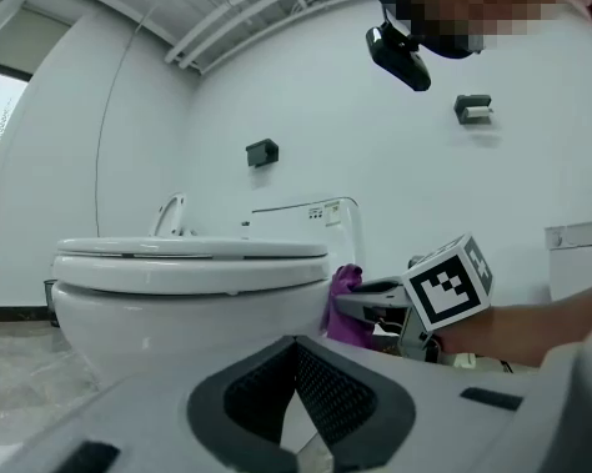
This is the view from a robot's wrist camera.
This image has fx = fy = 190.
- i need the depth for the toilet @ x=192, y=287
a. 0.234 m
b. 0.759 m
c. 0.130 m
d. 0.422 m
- c
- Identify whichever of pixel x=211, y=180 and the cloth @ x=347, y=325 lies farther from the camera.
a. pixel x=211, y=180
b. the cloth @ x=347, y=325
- a
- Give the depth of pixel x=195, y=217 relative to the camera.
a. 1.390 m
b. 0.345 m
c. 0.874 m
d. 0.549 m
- a
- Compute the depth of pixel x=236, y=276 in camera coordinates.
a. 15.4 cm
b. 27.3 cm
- a
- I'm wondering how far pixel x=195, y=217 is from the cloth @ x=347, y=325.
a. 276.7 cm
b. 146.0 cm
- b
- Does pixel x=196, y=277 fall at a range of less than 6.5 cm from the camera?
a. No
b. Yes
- a
